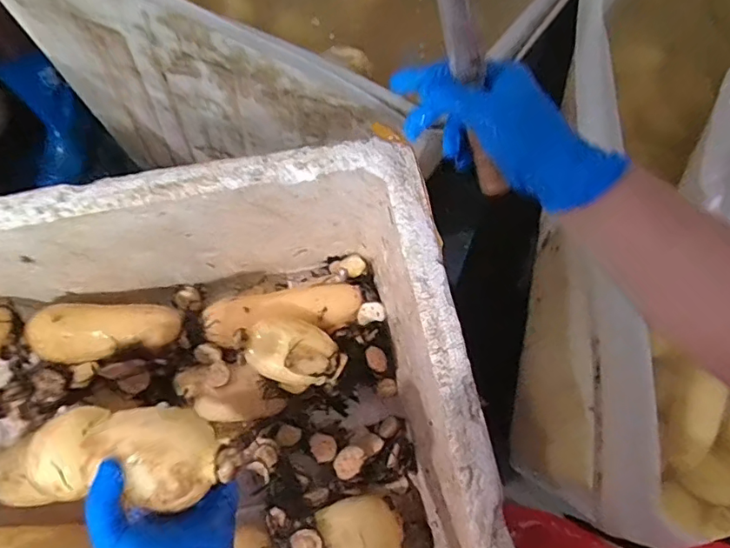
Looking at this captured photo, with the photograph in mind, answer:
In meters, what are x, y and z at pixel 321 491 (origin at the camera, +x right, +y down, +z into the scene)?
(-0.051, 0.256, 0.600)

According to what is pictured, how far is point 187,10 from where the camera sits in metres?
0.687

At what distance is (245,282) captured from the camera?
684mm

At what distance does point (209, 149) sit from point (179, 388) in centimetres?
54.8

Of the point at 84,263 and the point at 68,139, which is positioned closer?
the point at 84,263

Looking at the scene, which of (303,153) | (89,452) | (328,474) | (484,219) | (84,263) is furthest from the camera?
(484,219)

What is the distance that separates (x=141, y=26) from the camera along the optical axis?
0.748m

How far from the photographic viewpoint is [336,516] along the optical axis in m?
0.560

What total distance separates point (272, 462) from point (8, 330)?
326mm

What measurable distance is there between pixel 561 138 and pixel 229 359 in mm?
440

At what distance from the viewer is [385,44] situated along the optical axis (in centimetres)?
109.0

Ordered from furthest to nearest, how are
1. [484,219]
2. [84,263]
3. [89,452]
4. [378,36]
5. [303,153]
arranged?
1. [484,219]
2. [378,36]
3. [84,263]
4. [303,153]
5. [89,452]

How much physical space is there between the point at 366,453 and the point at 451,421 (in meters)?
0.264

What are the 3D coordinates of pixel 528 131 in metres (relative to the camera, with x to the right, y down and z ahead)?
(0.117, -0.102, 0.365)

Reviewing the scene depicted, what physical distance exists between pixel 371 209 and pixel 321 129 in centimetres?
34.6

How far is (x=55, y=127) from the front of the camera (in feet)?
4.083

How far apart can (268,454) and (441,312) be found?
33.0cm

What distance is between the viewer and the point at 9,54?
44.02 inches

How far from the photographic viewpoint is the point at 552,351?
2.876 feet

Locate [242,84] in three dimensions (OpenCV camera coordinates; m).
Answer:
(-0.186, -0.288, 0.778)

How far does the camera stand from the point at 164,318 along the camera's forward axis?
590mm

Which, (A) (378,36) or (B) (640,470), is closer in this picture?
(B) (640,470)

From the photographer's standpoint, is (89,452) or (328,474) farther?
(328,474)
